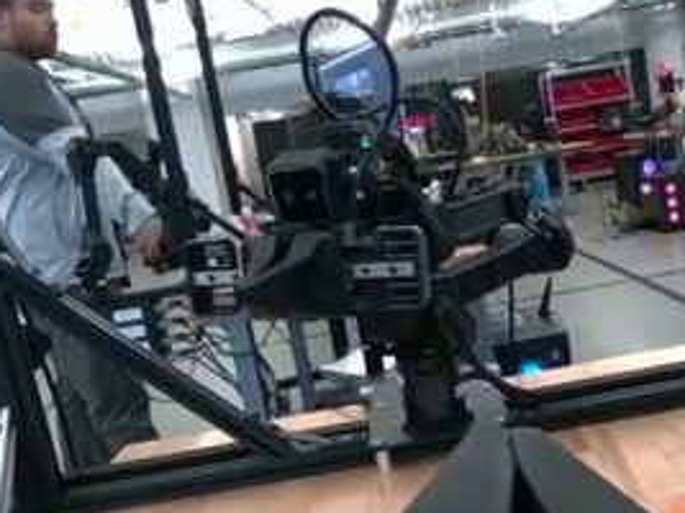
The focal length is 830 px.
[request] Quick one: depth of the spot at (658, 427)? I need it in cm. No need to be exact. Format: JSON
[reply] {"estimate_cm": 68}
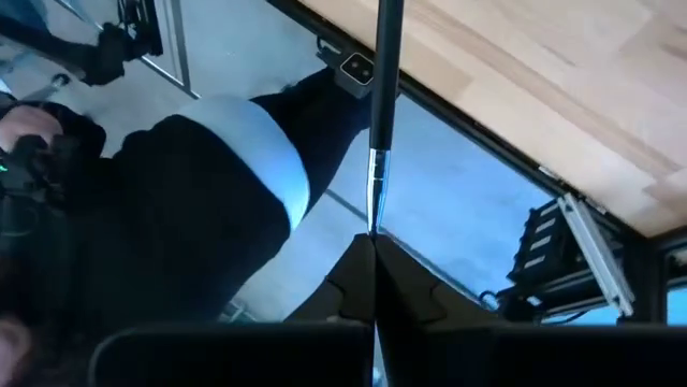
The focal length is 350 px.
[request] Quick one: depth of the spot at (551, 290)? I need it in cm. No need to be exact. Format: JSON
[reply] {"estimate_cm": 58}
